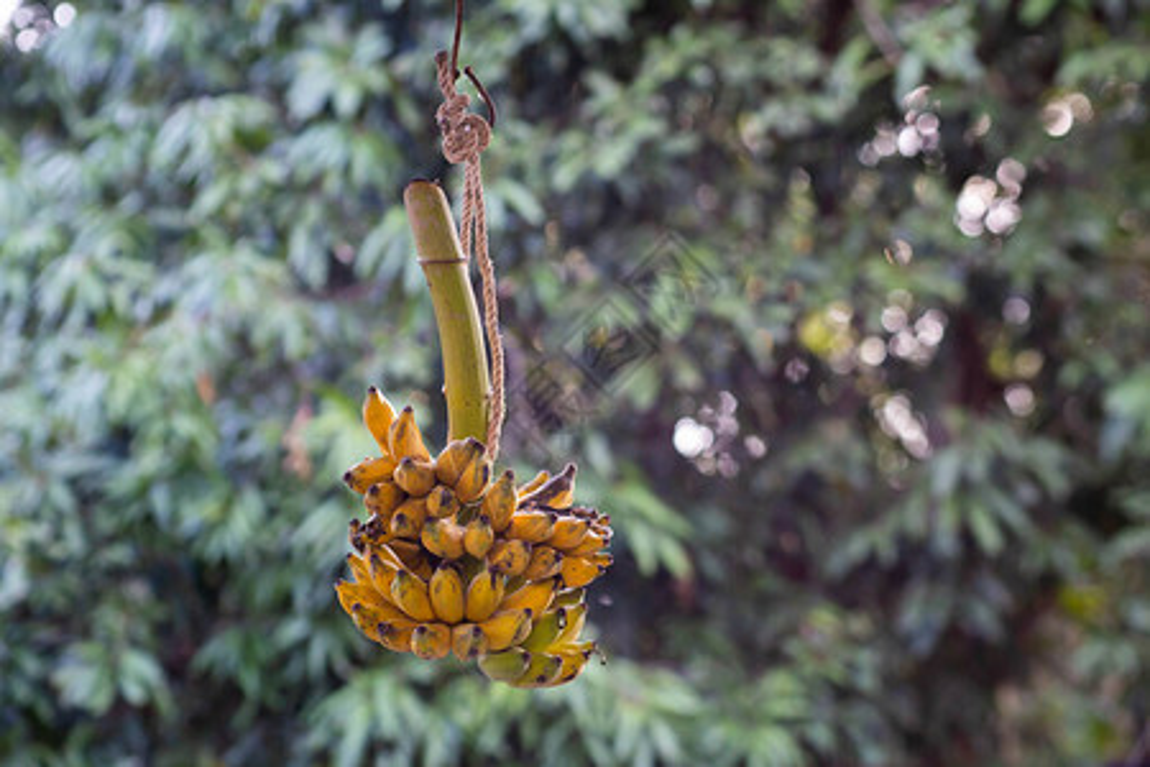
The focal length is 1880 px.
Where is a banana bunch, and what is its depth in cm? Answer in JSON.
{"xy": [468, 556], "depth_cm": 212.2}
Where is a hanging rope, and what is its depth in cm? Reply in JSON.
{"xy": [476, 221], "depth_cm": 217.7}
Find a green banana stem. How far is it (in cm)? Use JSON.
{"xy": [451, 310], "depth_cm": 206.8}
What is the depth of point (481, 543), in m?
2.094
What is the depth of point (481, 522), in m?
2.094
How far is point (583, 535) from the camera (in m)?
2.138
